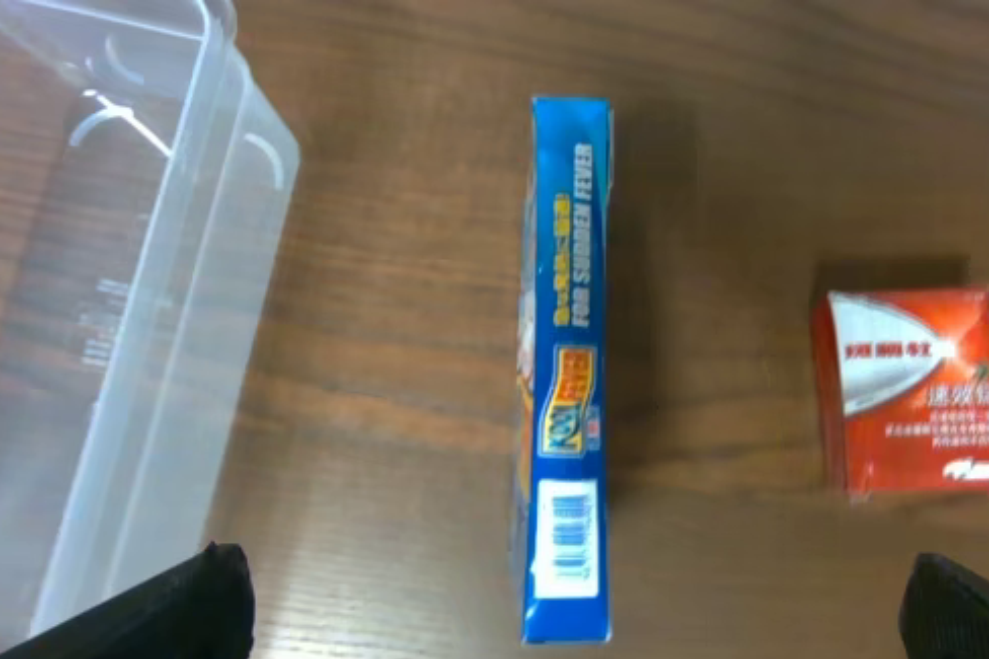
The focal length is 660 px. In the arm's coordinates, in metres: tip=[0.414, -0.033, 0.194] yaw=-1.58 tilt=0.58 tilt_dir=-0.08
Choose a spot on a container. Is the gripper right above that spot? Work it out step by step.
Container: at (116, 149)
Spot straight below the gripper: (561, 531)
Offset right in the image ≈ -0.209 m
Offset up in the image ≈ 0.165 m
Image right, in the arm's axes = (cos(yaw), sin(yaw)) = (cos(-1.58), sin(-1.58)) = (-0.009, -1.000)
Image up, in the arm's axes = (-sin(yaw), cos(yaw)) = (1.000, -0.009)
Move = offset right · image right + offset up · image up = -0.209 · (-0.009, -1.000) + 0.165 · (1.000, -0.009) = (0.167, 0.208) m
Goal = tip + move = (0.414, -0.033) + (0.167, 0.208) = (0.581, 0.175) m
Distance to move = √(0.167² + 0.208²) = 0.267 m
Lined up (within 0.02 m)? 0.267 ≥ 0.02, so no
